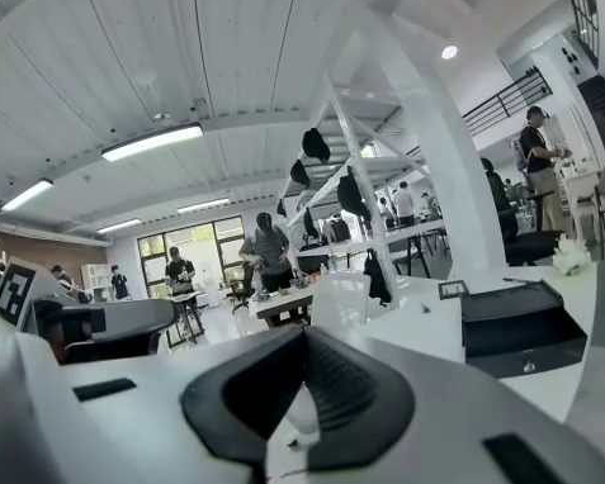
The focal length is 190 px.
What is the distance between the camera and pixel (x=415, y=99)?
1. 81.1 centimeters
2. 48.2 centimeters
1. 81.1 centimeters
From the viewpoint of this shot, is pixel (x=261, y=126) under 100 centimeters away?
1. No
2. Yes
1. No
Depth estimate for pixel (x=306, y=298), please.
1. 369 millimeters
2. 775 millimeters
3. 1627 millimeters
3. 1627 millimeters
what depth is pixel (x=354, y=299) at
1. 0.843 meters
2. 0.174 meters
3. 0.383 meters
1. 0.843 meters
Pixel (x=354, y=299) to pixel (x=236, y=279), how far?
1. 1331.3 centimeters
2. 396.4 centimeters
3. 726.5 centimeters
2. 396.4 centimeters
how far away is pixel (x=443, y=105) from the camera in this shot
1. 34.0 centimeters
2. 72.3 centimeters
2. 72.3 centimeters
